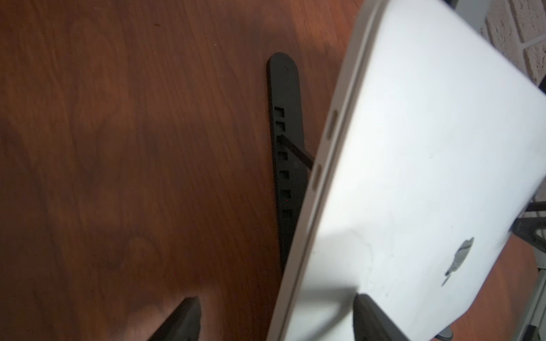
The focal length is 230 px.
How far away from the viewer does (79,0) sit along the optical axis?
0.13 m

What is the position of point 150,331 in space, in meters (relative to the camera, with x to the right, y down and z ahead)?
(-0.064, 0.079, 0.123)

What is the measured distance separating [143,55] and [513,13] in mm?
775

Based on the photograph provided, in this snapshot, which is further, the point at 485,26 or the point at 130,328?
the point at 485,26

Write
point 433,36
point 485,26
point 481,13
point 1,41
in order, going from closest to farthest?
1. point 433,36
2. point 481,13
3. point 1,41
4. point 485,26

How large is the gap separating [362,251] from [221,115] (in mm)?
123

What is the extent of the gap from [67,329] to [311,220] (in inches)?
4.87

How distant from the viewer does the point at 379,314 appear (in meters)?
0.08

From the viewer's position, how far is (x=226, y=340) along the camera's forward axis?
5.58 inches

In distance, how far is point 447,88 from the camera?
0.251 feet

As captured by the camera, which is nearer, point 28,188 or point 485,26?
point 28,188

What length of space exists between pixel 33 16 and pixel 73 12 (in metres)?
0.02

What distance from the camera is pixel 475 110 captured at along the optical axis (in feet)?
0.30

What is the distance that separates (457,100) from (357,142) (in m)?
0.05

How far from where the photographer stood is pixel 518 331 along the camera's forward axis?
39.0 centimetres

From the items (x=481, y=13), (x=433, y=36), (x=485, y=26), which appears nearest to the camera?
(x=433, y=36)

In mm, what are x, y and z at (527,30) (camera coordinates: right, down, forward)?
(562, -290, 505)

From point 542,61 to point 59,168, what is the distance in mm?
814

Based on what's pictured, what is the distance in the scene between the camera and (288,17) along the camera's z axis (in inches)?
8.50

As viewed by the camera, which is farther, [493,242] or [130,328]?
[493,242]

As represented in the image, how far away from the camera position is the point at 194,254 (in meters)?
0.14

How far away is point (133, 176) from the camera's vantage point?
13.1 centimetres

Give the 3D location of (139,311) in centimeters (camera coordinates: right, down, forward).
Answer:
(-6.9, 6.8, 12.3)
